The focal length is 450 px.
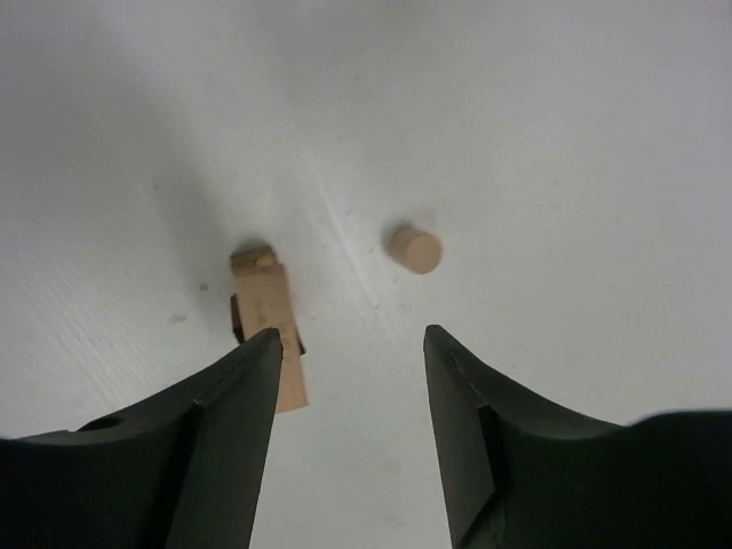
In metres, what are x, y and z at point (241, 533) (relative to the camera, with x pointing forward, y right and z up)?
(0.105, -0.030, -0.060)

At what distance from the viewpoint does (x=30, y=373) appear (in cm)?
28.1

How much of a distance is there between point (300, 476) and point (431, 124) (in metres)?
0.289

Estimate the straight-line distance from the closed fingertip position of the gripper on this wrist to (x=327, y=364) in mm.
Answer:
200

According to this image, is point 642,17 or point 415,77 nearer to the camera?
point 415,77

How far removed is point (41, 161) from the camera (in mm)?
253

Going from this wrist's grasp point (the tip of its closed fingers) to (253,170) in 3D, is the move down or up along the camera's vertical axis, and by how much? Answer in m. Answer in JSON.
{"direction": "up", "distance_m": 0.088}

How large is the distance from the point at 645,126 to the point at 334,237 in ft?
0.914

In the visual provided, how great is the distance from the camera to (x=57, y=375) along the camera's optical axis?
0.286m

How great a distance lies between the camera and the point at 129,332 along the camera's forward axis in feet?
0.960

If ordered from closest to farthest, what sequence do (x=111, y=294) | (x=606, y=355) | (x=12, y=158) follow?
(x=12, y=158) → (x=111, y=294) → (x=606, y=355)

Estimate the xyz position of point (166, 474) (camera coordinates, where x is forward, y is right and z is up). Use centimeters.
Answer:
(6.7, -3.0, -2.9)

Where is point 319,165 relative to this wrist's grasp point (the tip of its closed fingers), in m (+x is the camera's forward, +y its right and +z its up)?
(0.152, -0.027, 0.094)

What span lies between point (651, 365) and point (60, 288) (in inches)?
20.30

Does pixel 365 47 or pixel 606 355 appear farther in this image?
pixel 606 355

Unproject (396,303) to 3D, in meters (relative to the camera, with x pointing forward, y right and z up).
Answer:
(0.347, 0.021, -0.020)

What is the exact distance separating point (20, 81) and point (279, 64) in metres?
0.140

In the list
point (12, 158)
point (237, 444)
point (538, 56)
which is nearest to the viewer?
point (237, 444)

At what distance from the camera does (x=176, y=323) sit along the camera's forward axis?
30.0 centimetres

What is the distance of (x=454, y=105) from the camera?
1.044 feet

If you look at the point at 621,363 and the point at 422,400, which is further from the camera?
the point at 621,363

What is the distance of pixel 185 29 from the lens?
0.257 meters

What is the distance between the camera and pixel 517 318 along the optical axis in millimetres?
386

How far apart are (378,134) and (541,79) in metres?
0.134

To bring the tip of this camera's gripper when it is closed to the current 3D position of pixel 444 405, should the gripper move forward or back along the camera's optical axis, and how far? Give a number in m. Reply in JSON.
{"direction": "back", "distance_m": 0.034}

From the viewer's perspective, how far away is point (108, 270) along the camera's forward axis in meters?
0.279

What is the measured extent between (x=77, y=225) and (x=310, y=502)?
272mm
